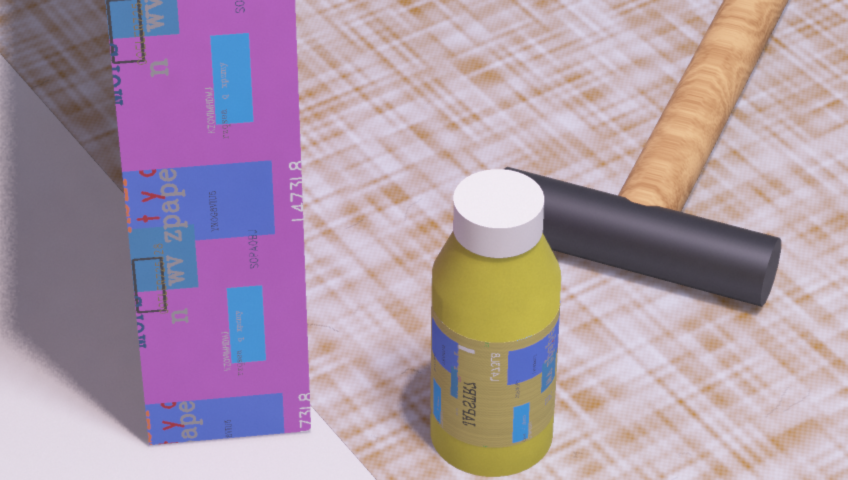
<question>Given the bottle at column 494, row 329 and the hammer at column 670, row 176, return the one closer to the camera.</question>
<answer>The bottle is closer.</answer>
<question>Pixel column 765, row 11 is how far from the camera? No need to be exact.</question>
<answer>Its depth is about 42 inches.</answer>
<question>Not the pixel distance, the real one: how far is the hammer at column 670, row 176 from the bottle at column 494, row 329? No need to be exact.</question>
<answer>They're about 6 inches apart.</answer>
<question>Estimate how far pixel column 164, row 211 lies from pixel column 39, row 9 in the physical scene. No need to be exact.</question>
<answer>Looks like 12 inches.</answer>
<question>Does the camera see pixel column 254, row 166 at a greater distance than pixel column 39, row 9? Yes or no?</question>
<answer>No</answer>
<question>Estimate the distance from the camera to pixel column 468, row 411. No need to be exact.</question>
<answer>I'd estimate 35 inches.</answer>
